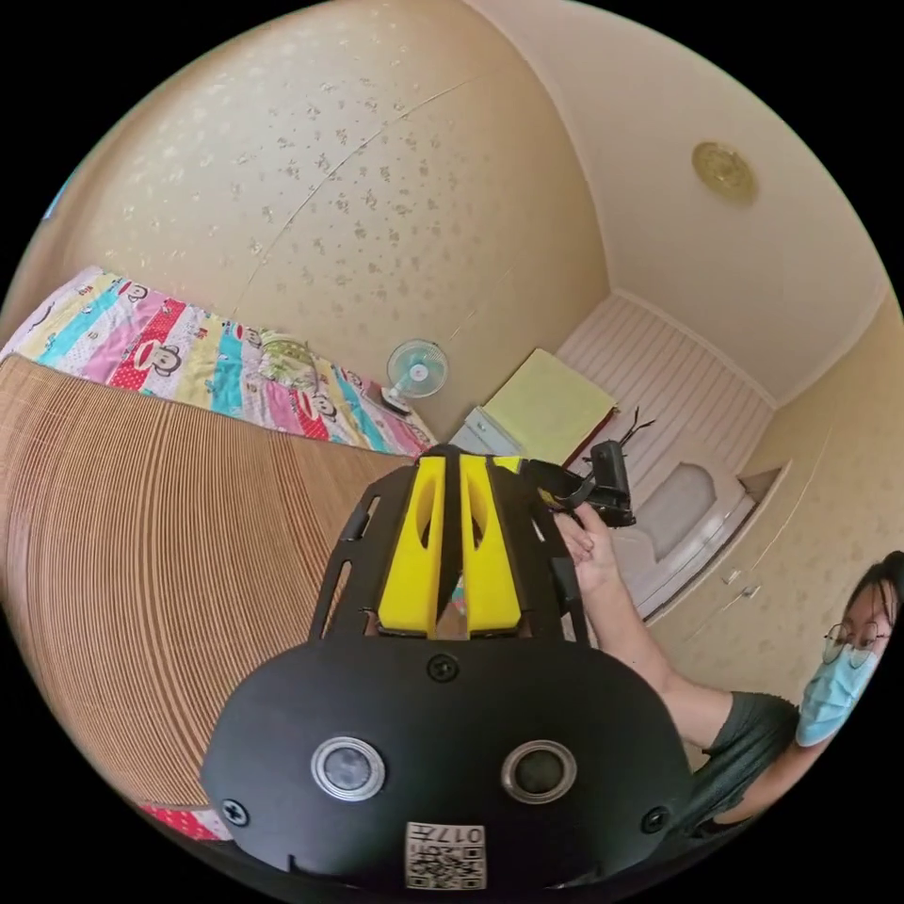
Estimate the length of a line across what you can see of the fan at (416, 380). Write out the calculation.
True size ≈ 38.2 cm
Endpoints: (391, 355), (431, 395)
Size in pixels = √((431 − 391)² + (395 − 355)²) = 57 px
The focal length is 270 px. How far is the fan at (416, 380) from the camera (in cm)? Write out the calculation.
Depth = focal length × true size / size in pixels = 270 × 38.2 / 57 = 180.9 cm
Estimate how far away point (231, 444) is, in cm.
56.5
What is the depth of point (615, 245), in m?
2.104
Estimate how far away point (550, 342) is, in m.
2.933
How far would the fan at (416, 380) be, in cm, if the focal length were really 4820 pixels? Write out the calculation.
Depth = focal length × true size / size in pixels = 4820 × 38.2 / 57 = 3230.2 cm
